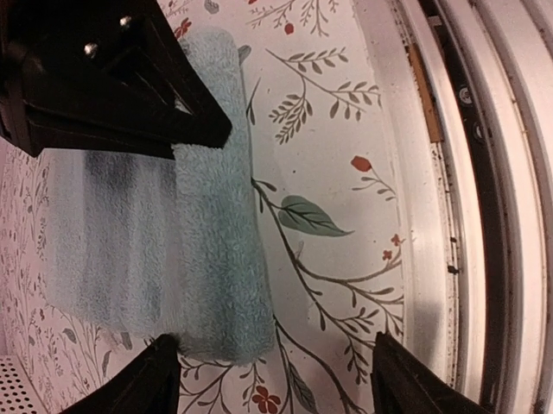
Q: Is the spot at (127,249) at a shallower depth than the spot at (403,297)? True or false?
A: False.
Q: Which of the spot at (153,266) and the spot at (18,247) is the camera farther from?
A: The spot at (18,247).
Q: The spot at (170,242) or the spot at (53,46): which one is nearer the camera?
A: The spot at (53,46).
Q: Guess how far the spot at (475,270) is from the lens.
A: 9.9 cm.
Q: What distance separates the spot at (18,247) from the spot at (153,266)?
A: 37.0 cm.
